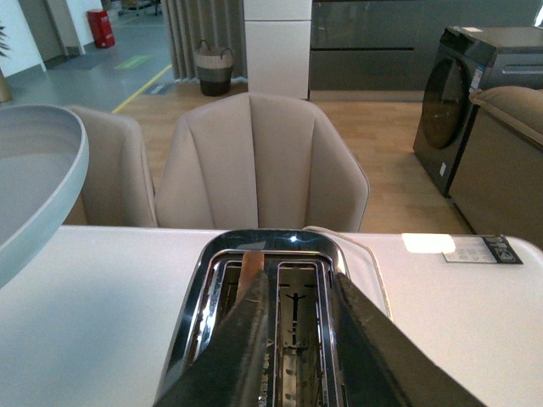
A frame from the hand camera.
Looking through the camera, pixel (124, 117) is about 30.5 inches away.
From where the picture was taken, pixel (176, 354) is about 10.3 inches away.
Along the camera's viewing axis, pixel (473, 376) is 17.7 inches out.
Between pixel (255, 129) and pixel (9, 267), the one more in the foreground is pixel (9, 267).
